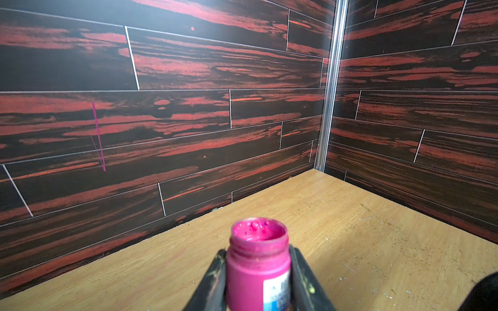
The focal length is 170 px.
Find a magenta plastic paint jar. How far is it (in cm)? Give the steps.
Position in the image: (258, 256)
Edge pixels: (226, 264), (290, 264)
Size in the image = 290 - 226 = 64 px
True size ~ 2.8 cm
Distance = focal length * true size / size in the image = 170 * 2.8 / 64 = 7.4 cm
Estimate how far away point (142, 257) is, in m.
0.431
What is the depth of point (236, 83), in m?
0.512
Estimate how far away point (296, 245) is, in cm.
46.6
